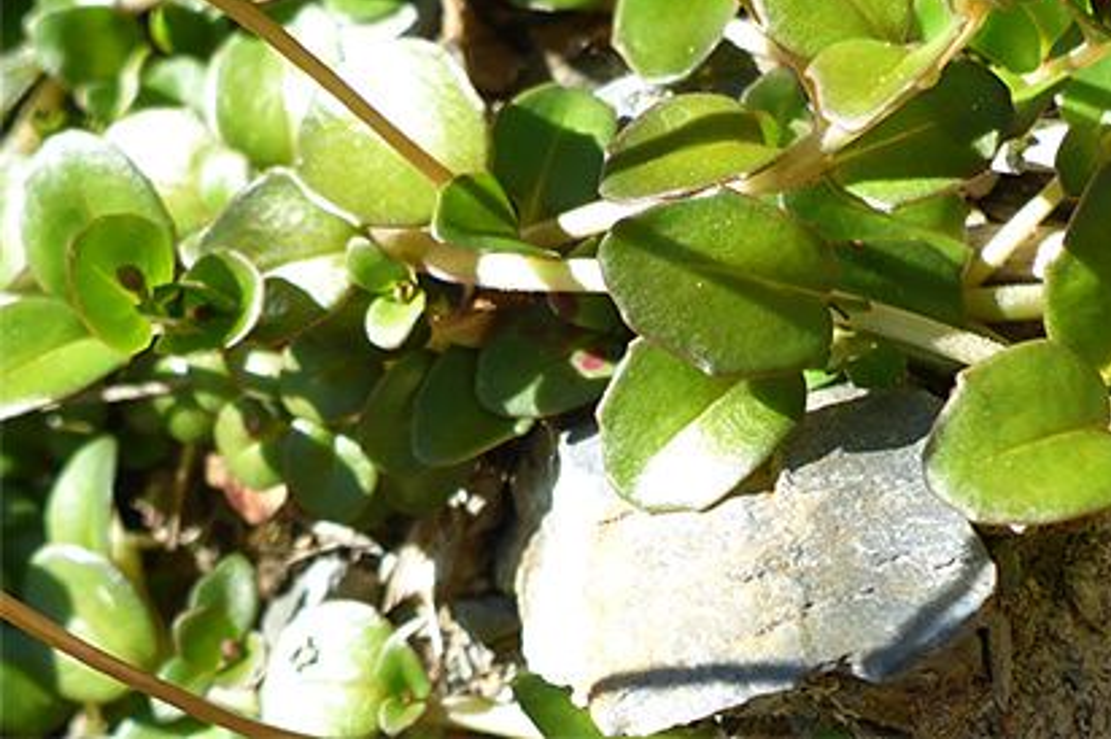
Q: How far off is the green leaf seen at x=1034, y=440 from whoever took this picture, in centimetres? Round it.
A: 8 cm
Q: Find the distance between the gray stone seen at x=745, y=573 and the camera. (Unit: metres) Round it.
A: 0.09 m
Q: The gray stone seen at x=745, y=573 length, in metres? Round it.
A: 0.02 m
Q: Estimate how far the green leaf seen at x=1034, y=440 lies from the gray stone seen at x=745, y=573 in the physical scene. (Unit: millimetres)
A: 15 mm
